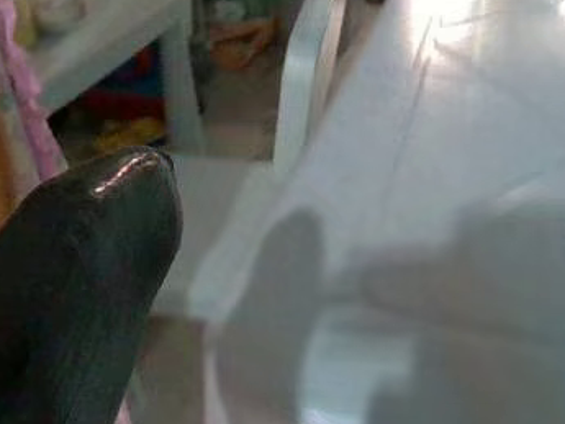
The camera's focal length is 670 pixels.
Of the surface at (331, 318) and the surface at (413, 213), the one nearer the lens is the surface at (331, 318).
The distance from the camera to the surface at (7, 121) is 45.8 cm.
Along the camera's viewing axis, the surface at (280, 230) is 18.9 cm out.
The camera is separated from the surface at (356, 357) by 15.5 cm.
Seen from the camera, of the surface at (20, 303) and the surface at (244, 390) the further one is the surface at (244, 390).
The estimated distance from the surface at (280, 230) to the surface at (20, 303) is 12.5 cm.
